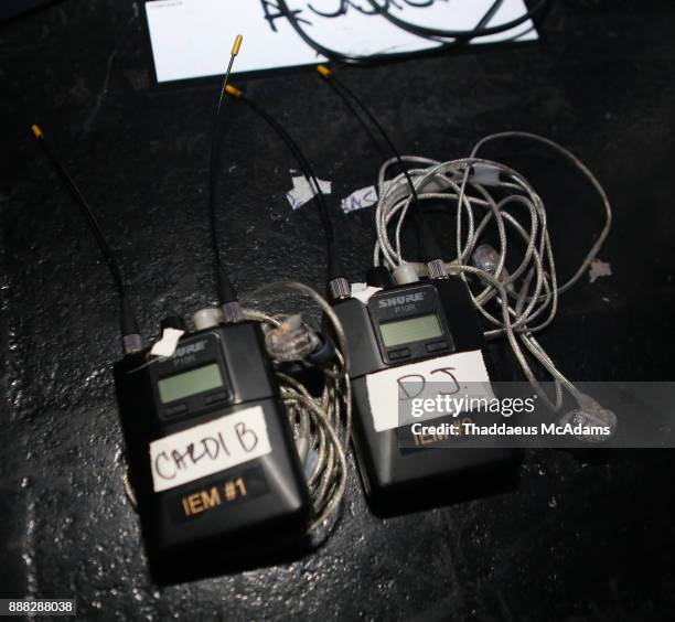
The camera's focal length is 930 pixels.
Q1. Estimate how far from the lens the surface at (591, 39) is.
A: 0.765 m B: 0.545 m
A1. B

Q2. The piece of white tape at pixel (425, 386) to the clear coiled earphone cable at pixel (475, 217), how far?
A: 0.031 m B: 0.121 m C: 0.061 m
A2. B

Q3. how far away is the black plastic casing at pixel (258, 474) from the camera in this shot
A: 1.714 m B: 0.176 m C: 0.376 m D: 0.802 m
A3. C

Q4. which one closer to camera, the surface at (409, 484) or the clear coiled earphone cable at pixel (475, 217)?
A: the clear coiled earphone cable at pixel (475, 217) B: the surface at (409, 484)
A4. B

